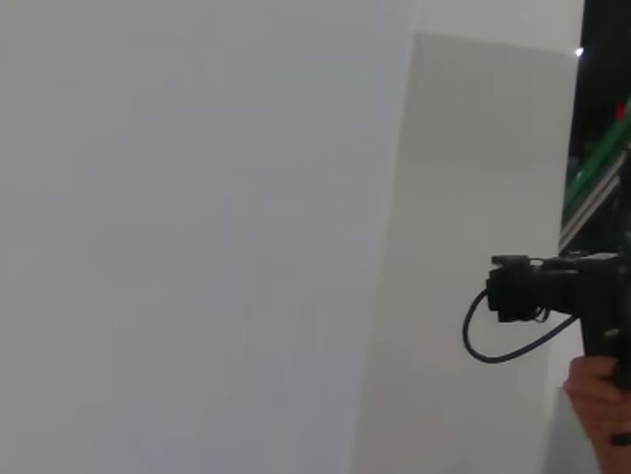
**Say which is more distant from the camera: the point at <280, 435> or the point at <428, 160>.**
point at <428, 160>

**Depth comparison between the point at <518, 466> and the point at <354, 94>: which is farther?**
point at <518, 466>

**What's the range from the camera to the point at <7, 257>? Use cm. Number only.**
82.4

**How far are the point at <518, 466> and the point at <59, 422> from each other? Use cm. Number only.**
115.5

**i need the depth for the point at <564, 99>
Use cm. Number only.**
193.8

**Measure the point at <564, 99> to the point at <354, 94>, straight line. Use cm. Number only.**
113.7

